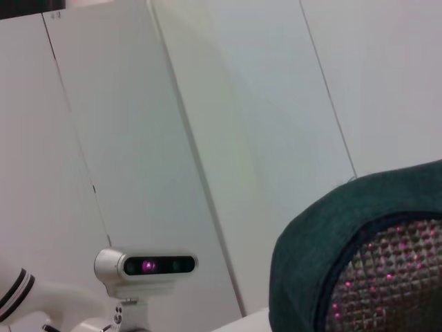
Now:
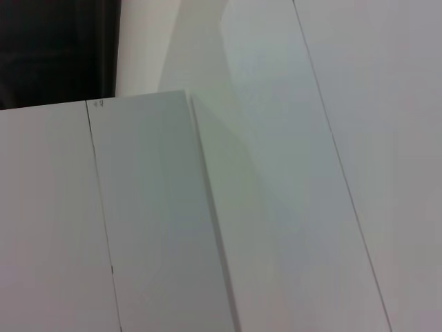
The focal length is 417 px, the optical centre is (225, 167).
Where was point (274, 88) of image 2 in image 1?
out of view
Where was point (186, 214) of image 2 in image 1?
[160, 125]
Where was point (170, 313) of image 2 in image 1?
[155, 218]
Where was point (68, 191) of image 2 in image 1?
[37, 109]
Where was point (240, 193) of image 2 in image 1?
[213, 95]
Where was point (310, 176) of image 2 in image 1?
[282, 60]
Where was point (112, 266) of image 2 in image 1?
[93, 180]
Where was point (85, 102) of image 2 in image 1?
[42, 15]
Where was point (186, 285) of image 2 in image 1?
[167, 191]
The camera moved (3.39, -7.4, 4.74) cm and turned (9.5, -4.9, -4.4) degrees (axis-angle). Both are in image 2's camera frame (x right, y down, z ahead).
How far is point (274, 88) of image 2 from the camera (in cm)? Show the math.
In image 1: out of view, so can't triangulate
Depth: about 85.4 cm
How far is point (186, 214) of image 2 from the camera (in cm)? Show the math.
In image 1: (160, 125)
Lens distortion: small
Corrected for the turn = (160, 125) rotated by (-9.5, 4.9, 4.4) degrees = (197, 191)
Parallax in y = 191 - 214 = -23 px
Pixels from centre = 191 - 167 = 24 px
Depth = (focal length * move down - pixels from centre * move ahead) / parallax = (417 * (-7.4) - 24 * 4.74) / (-23) = (-3085.8 - 113.76) / (-23) = -3199.56 / (-23) = 139.1 cm
